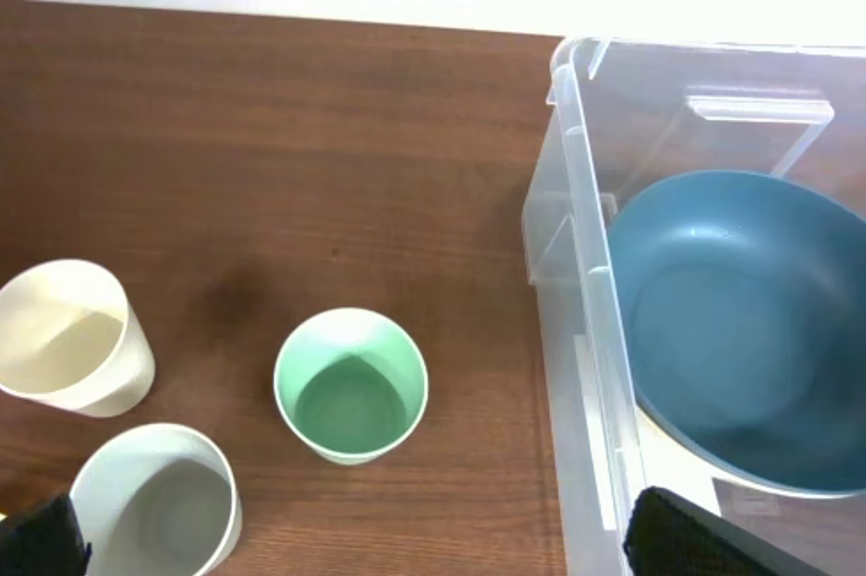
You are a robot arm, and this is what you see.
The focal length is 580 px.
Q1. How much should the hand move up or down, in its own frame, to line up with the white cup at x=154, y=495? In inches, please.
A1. The up/down move of the end effector in its own frame that lines it up with the white cup at x=154, y=495 is 6.7 in down.

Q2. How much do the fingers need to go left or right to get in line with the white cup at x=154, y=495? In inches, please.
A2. The side offset from the fingertips to the white cup at x=154, y=495 works out to 4.8 in left.

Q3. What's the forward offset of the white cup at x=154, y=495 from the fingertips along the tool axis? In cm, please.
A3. The fingertips would draw level with the white cup at x=154, y=495 after a forward move of 18.8 cm.

